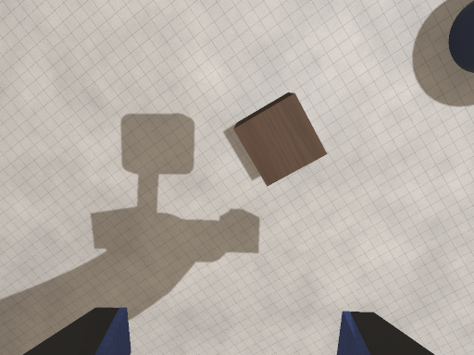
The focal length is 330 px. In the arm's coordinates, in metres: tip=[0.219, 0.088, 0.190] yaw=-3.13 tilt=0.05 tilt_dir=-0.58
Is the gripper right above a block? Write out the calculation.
Block: at (280, 139)
Where the gripper would land: (247, 174)
Gap right in the picture ≈ 0.023 m
Gap up in the picture ≈ 0.039 m
Picture right, in the arm's axes = (cos(yaw), sin(yaw)) = (cos(-3.13), sin(-3.13)) = (-1.000, -0.012)
Picture up, in the arm's axes = (-sin(yaw), cos(yaw)) = (0.012, -1.000)
Move = gap right × picture right + gap up × picture up = 0.023 × (-1.000, -0.012) + 0.039 × (0.012, -1.000) = (-0.023, -0.039) m
New position = tip + move = (0.219, 0.088) + (-0.023, -0.039) = (0.196, 0.049) m
Length of the move = √((-0.023)² + (-0.039)²) = 0.045 m
Lined up (within 0.02 m)? 0.045 ≥ 0.02, so no
